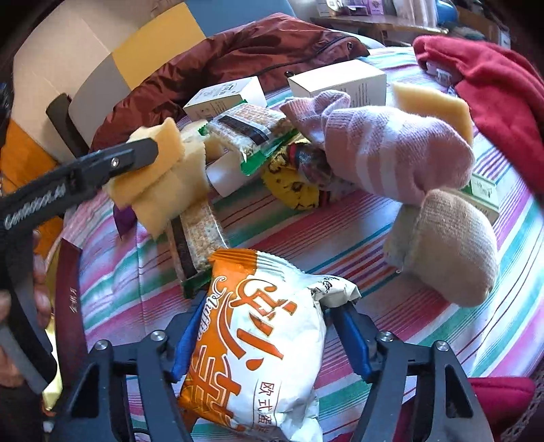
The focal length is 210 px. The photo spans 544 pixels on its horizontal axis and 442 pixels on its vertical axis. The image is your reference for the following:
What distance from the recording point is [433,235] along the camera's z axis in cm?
8.0

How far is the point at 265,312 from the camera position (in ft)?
0.260

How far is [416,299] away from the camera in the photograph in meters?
0.101

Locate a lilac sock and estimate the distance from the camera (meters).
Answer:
(391, 153), 0.079 meters

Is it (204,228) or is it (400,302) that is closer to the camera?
(400,302)

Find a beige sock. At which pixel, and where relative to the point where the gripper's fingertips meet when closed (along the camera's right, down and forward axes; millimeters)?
(449, 248), offset (86, -31, -55)

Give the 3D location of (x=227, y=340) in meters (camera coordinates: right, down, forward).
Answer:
(-0.017, 0.041, 0.076)

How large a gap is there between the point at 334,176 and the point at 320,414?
14.9 centimetres

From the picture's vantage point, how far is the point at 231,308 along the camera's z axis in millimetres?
83

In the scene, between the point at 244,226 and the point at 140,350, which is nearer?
the point at 140,350

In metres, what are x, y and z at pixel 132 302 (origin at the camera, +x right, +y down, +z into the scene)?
(-0.139, 0.064, 0.169)

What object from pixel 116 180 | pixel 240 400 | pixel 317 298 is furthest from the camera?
pixel 116 180

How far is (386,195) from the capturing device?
0.311 ft

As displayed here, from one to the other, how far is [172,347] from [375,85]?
261 millimetres

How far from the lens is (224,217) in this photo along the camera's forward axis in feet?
0.580

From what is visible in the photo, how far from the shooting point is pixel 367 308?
111 millimetres

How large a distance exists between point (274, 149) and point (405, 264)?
10.4 cm

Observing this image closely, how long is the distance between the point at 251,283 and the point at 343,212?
90 mm

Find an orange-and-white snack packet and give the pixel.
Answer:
[252,340]

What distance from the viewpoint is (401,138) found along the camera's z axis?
73 millimetres
